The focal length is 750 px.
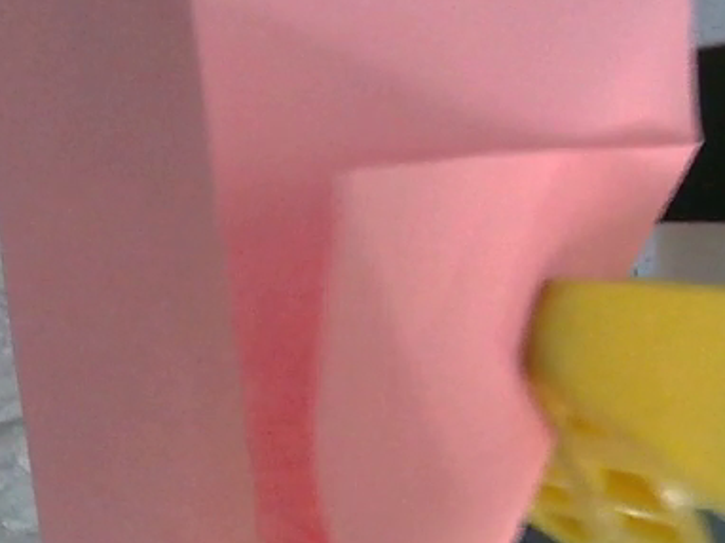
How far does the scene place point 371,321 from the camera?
0.082 meters

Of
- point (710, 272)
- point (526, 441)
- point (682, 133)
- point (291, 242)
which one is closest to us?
point (291, 242)

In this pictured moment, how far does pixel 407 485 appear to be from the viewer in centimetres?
8.6

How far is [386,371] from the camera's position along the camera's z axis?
0.083 m

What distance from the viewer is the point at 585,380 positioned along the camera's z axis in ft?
0.337

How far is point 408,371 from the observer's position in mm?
85

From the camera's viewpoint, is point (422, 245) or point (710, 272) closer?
point (422, 245)

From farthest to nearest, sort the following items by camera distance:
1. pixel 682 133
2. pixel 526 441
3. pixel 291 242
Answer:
pixel 682 133
pixel 526 441
pixel 291 242

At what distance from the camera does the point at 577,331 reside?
0.104m

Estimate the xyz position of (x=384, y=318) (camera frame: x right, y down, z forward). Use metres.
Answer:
(0.002, 0.005, 0.083)

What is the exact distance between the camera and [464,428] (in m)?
0.093

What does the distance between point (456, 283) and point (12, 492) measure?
0.213m

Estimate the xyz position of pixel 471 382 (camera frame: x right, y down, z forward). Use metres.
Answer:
(0.014, 0.014, 0.094)

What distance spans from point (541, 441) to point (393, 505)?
0.105ft

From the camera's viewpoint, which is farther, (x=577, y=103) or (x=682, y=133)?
(x=682, y=133)

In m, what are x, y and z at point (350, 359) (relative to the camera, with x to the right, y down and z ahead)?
(-0.001, 0.010, 0.081)

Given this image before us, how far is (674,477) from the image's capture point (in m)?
0.101

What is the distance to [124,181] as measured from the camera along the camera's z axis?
8.2 centimetres

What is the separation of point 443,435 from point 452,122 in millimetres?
39

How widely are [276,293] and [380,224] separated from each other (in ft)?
0.046

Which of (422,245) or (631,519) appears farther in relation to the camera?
(631,519)
